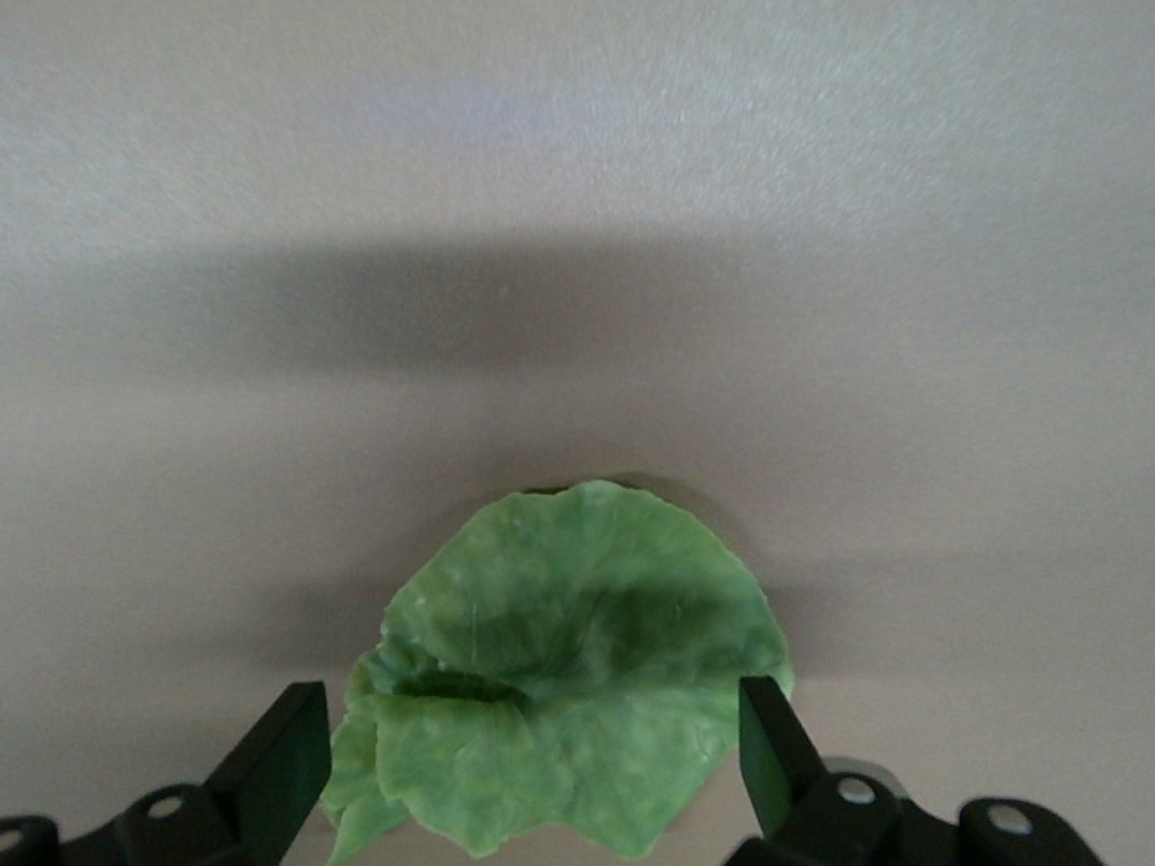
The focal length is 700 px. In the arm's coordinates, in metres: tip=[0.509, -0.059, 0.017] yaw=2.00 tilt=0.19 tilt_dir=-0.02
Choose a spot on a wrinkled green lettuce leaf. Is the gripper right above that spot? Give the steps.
Wrinkled green lettuce leaf: at (565, 713)
Where the gripper would land: (545, 642)
Gap right in the image ≈ 0.005 m
Gap up in the image ≈ -0.023 m
Image right, in the arm's axes = (cos(yaw), sin(yaw)) = (cos(2.00), sin(2.00)) = (-0.416, 0.909)
Image up, in the arm's axes = (-sin(yaw), cos(yaw)) = (-0.909, -0.416)
Move = gap right × image right + gap up × image up = 0.005 × (-0.416, 0.909) + (-0.023) × (-0.909, -0.416) = (0.019, 0.014) m
Goal = tip + move = (0.509, -0.059) + (0.019, 0.014) = (0.528, -0.045) m
Distance to move = √(0.019² + 0.014²) = 0.024 m
Lined up (within 0.02 m)? 0.024 ≥ 0.02, so no
